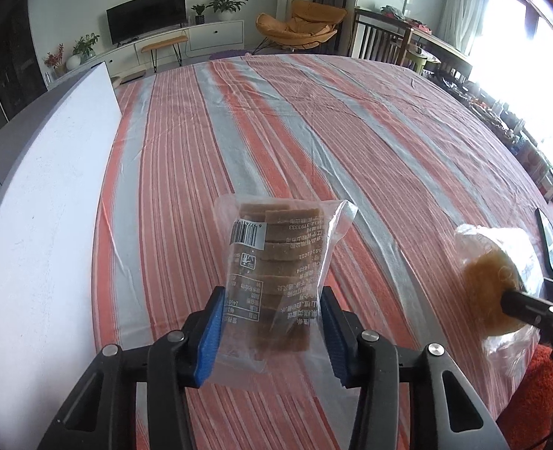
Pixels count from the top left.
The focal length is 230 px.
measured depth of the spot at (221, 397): 4.0in.
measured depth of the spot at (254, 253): 4.8in.
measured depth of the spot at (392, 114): 11.5in.
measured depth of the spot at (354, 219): 6.9in.
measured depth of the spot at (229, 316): 4.3in.
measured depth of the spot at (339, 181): 7.7in.
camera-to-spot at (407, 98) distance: 14.0in.
